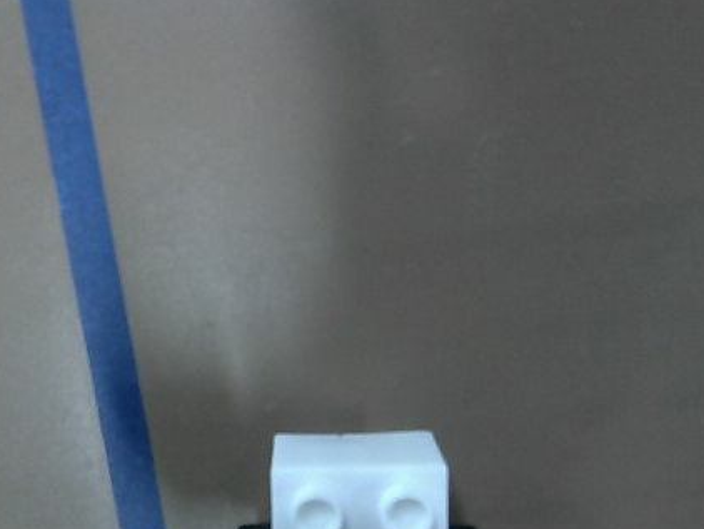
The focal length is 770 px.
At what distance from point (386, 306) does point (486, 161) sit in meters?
0.04

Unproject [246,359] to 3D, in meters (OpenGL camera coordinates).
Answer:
(-0.023, -0.021, -0.168)

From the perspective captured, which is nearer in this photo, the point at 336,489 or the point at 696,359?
the point at 336,489

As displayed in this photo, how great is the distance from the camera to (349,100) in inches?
6.40

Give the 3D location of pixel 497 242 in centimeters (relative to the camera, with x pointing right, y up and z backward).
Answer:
(3.1, 0.5, -16.7)

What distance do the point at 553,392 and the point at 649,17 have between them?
8.1 centimetres

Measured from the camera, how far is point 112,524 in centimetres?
17.0

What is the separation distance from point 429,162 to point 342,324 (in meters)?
0.04

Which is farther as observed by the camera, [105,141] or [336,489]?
[105,141]

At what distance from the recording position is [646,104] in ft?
0.54

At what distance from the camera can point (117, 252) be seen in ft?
0.54

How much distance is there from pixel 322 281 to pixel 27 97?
0.07m

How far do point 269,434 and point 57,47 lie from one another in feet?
0.31

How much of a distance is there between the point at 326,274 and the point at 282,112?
0.04 m

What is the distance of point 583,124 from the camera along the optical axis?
16.5 centimetres

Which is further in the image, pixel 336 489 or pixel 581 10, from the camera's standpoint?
pixel 581 10

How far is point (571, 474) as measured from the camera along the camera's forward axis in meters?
0.17

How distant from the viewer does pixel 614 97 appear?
165 millimetres

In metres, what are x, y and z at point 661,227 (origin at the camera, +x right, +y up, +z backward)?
(0.065, 0.008, -0.168)

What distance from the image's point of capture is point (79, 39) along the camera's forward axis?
0.16 meters

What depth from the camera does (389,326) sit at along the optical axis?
168 mm
